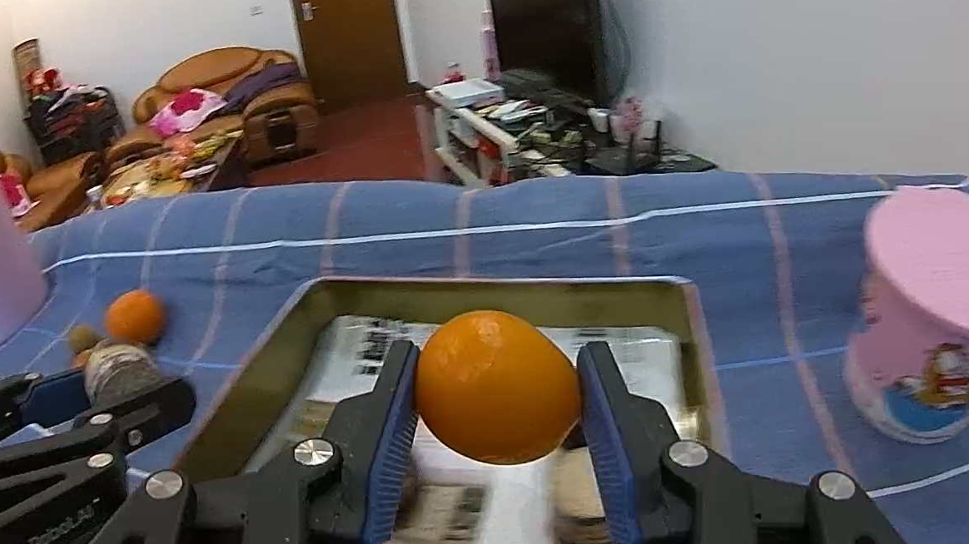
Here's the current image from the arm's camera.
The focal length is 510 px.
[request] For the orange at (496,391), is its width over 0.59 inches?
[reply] Yes
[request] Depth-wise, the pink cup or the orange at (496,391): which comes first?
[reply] I'd say the orange.
